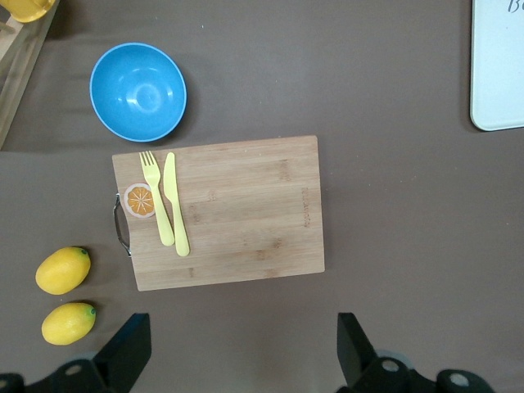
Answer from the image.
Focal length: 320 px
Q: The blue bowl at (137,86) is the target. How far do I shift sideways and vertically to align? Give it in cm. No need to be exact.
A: 18 cm to the left, 21 cm up.
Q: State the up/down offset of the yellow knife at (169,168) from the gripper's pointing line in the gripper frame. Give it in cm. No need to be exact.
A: 8 cm up.
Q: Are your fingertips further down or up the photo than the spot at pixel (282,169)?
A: Down.
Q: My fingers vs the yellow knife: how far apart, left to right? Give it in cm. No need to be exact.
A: 14 cm to the left.
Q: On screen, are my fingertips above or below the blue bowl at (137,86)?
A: Below.
